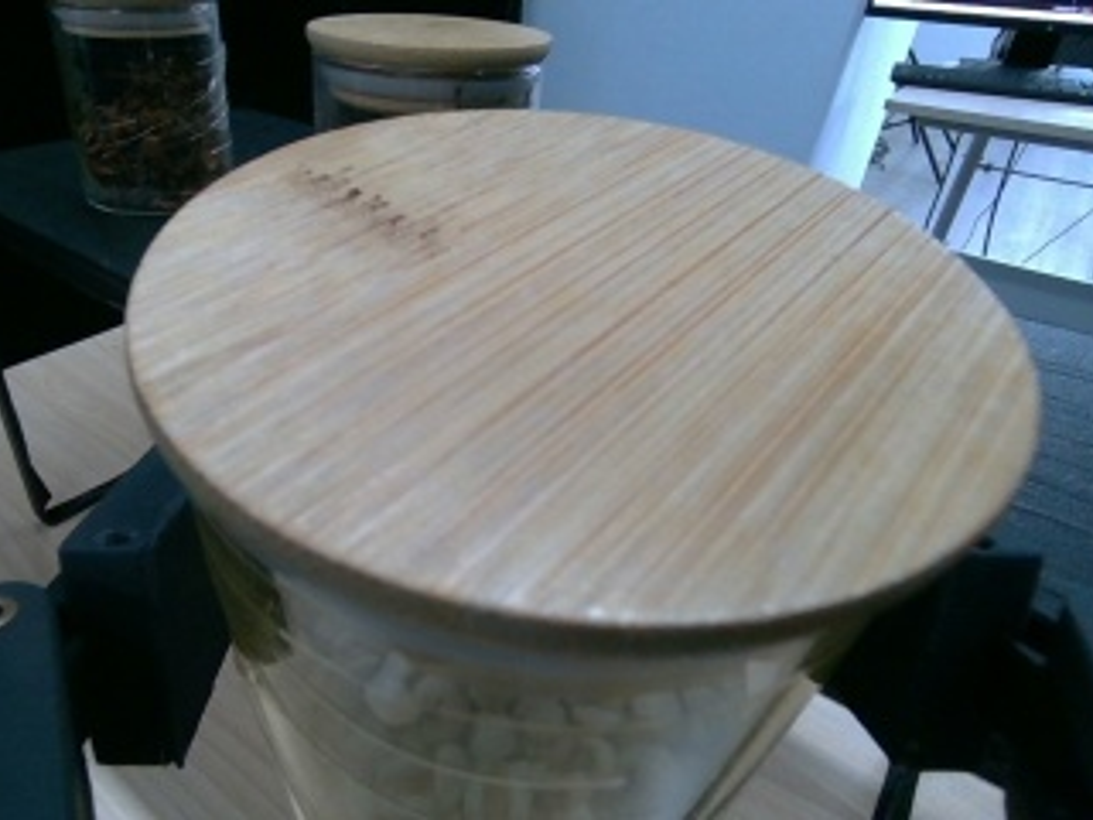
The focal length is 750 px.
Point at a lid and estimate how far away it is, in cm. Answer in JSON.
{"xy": [397, 42], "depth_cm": 18.3}
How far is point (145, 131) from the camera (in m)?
0.296
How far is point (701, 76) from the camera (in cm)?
159.0
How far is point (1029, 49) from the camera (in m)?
1.428
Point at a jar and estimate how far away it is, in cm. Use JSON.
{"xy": [141, 46], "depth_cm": 28.1}
